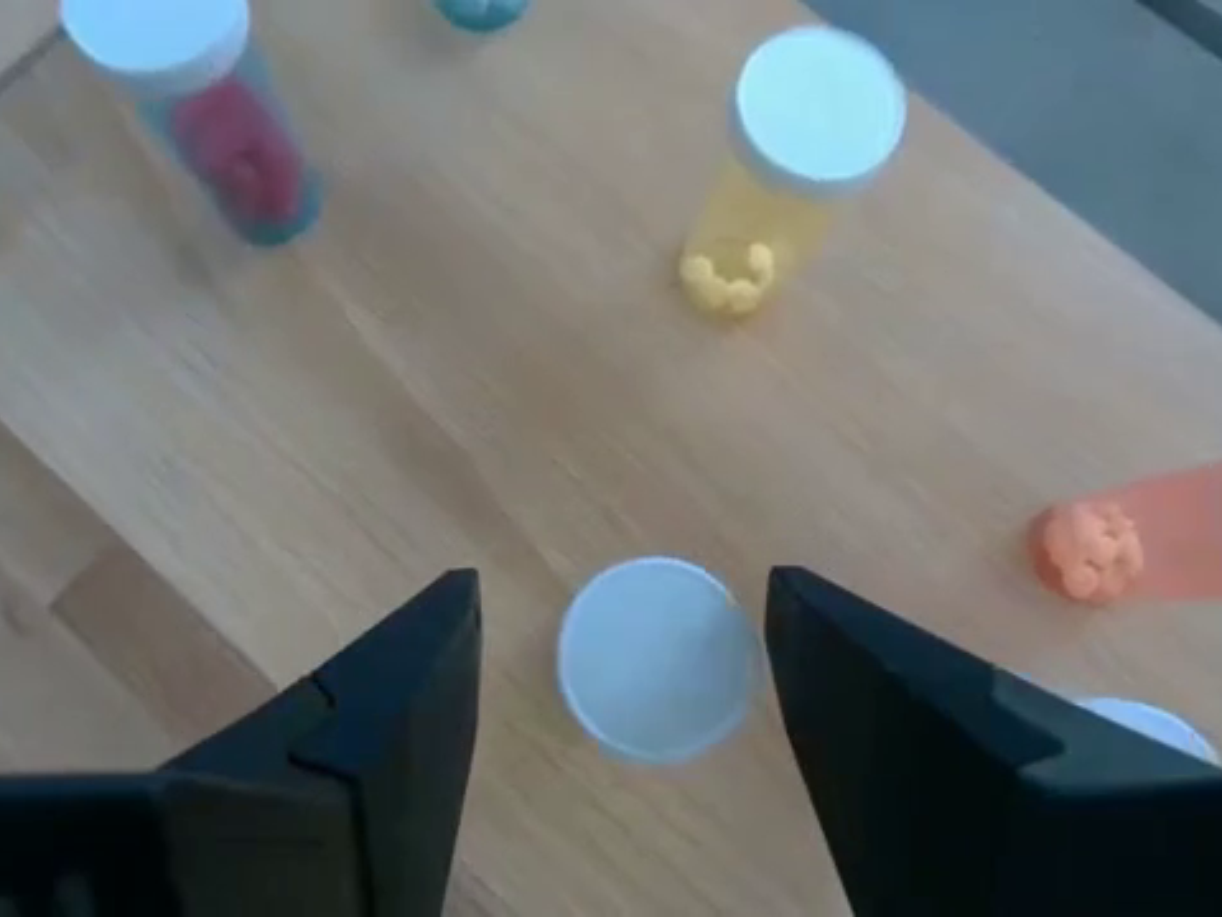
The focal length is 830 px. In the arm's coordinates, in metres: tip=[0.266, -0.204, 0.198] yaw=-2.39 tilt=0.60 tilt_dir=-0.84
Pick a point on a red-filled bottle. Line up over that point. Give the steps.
Red-filled bottle: pixel (171, 47)
Spot straight below the gripper: (608, 623)
Error right in the picture: about -0.069 m
Error up in the picture: about 0.080 m
Picture right, in the arm's axes = (cos(yaw), sin(yaw)) = (cos(-2.39), sin(-2.39)) = (-0.731, -0.683)
Picture up, in the arm's axes = (-sin(yaw), cos(yaw)) = (0.683, -0.731)
Move = error right * picture right + error up * picture up = -0.069 * (-0.731, -0.683) + 0.080 * (0.683, -0.731) = (0.105, -0.011) m
Goal = tip + move = (0.266, -0.204) + (0.105, -0.011) = (0.371, -0.215) m
Length of the move = sqrt(0.105^2 + (-0.011)^2) = 0.106 m
Lined up before the move (within 0.02 m)? 0.106 >= 0.02, so no
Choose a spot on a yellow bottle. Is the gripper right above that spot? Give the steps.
Yellow bottle: pixel (815, 126)
Spot straight below the gripper: (608, 623)
Error right in the picture: about 0.028 m
Error up in the picture: about 0.071 m
Picture right, in the arm's axes = (cos(yaw), sin(yaw)) = (cos(-2.39), sin(-2.39)) = (-0.731, -0.683)
Picture up, in the arm's axes = (-sin(yaw), cos(yaw)) = (0.683, -0.731)
Move = error right * picture right + error up * picture up = 0.028 * (-0.731, -0.683) + 0.071 * (0.683, -0.731) = (0.028, -0.071) m
Goal = tip + move = (0.266, -0.204) + (0.028, -0.071) = (0.294, -0.275) m
Length of the move = sqrt(0.028^2 + (-0.071)^2) = 0.076 m
Lined up (within 0.02 m)? 0.076 >= 0.02, so no
